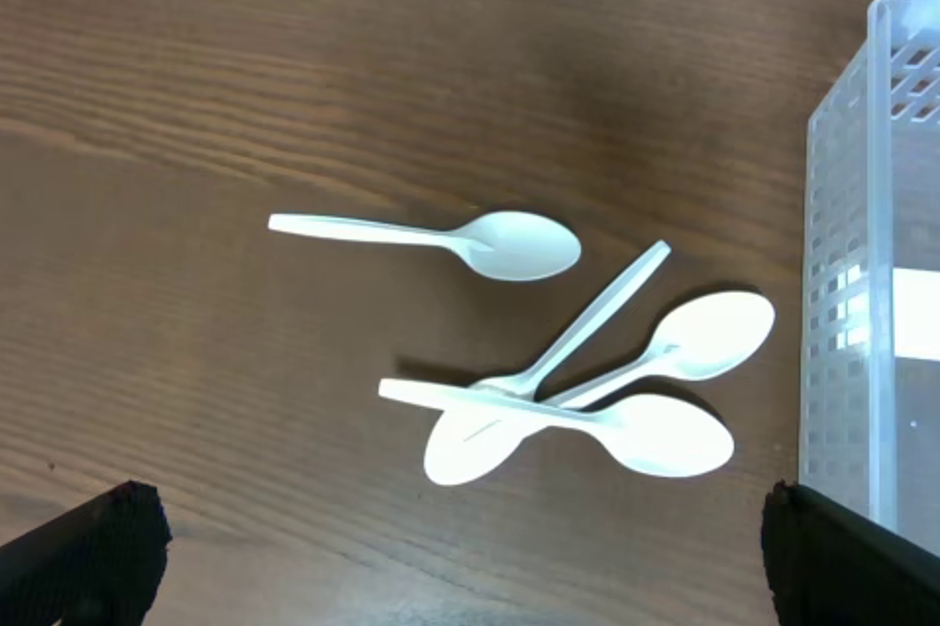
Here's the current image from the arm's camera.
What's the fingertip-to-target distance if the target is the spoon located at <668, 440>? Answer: 23.6 cm
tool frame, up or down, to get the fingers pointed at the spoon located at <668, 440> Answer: down
